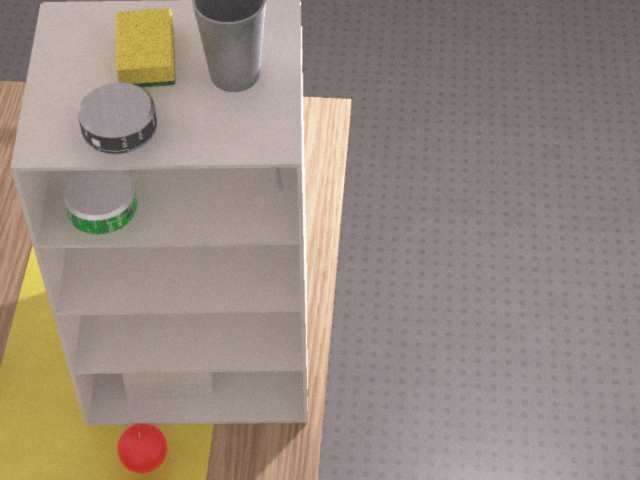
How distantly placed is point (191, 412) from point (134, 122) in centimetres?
58.3

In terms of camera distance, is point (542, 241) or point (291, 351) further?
point (542, 241)

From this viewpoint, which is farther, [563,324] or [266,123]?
[563,324]

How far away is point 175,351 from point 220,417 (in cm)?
14.9

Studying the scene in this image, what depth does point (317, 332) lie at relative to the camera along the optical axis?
193.3 centimetres

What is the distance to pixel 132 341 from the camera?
175.1 centimetres

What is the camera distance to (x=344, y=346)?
2.79m

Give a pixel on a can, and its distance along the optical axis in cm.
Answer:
(100, 201), 150.3 cm

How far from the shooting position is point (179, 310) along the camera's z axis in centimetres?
161.5

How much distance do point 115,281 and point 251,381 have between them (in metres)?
0.32

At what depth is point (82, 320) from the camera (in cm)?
177.3

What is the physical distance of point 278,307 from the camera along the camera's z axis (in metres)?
1.62

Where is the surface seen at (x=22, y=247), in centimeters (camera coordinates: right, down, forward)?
(-47.6, 1.2, 203.8)

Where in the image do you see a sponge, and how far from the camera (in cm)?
[145,48], 147.1 cm

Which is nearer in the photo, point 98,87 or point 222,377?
point 98,87

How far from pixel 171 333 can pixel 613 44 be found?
2.01m

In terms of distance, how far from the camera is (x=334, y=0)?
350.0 centimetres

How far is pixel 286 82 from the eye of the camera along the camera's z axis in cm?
148.1

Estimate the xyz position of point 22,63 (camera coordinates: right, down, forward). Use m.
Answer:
(-0.782, -0.464, 3.349)
